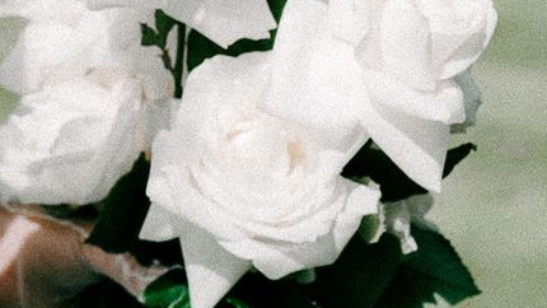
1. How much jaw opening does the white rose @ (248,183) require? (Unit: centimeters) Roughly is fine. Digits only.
11
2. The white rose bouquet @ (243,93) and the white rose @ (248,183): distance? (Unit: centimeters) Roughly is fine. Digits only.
4
